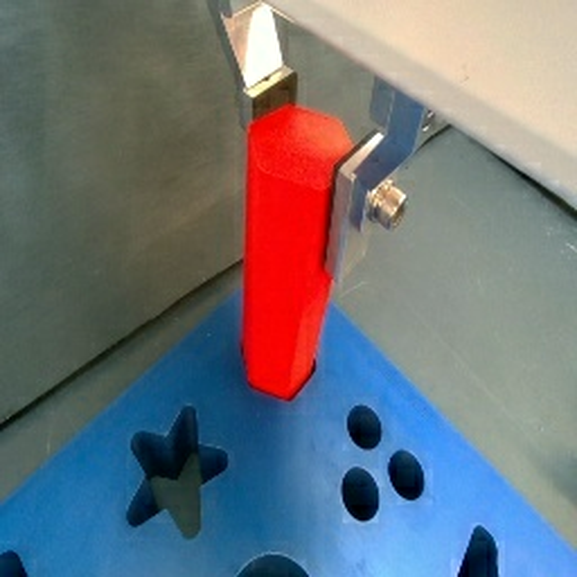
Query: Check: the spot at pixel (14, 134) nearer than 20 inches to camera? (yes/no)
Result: yes
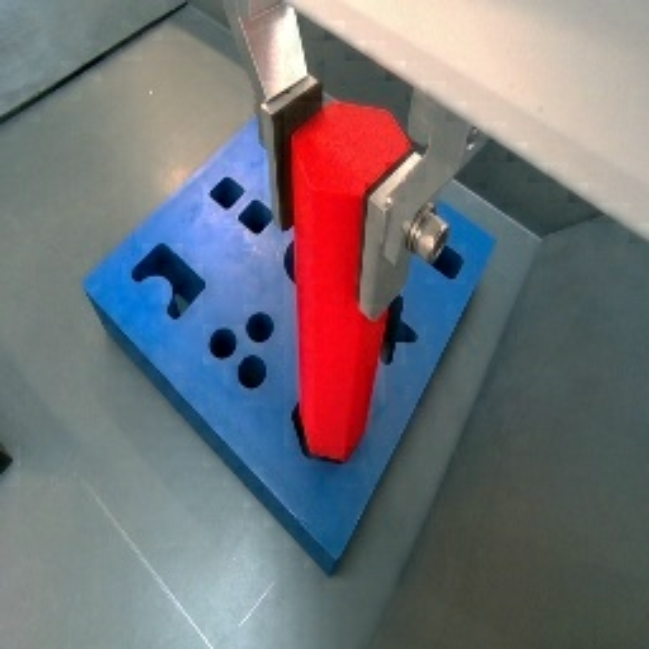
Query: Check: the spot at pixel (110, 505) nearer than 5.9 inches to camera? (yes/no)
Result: no
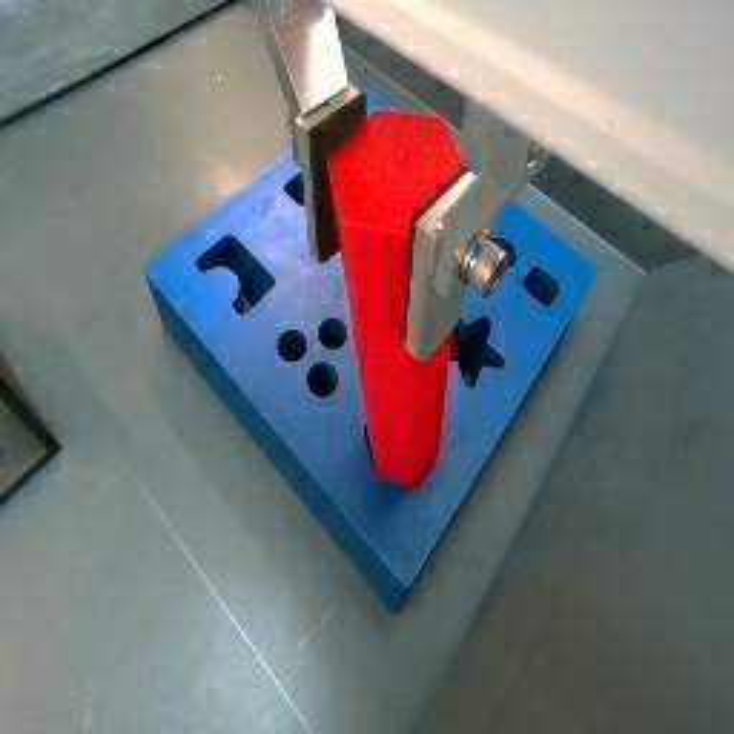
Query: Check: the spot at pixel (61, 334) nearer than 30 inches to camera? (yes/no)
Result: yes
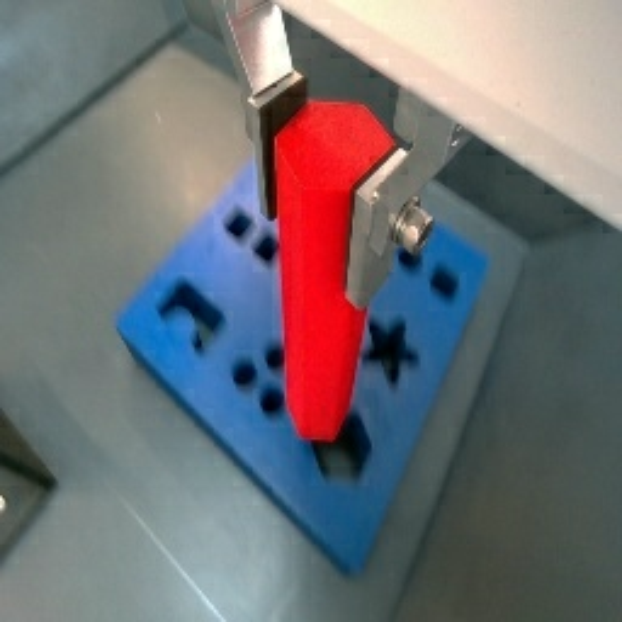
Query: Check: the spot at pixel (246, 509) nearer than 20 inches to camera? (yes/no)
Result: yes
